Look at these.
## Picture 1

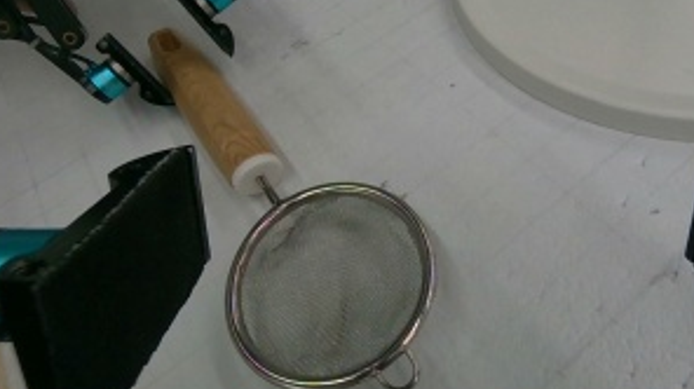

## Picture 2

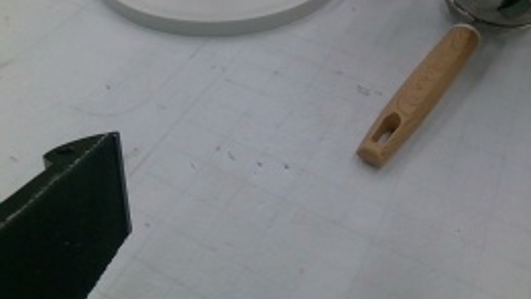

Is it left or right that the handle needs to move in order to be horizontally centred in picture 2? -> Left.
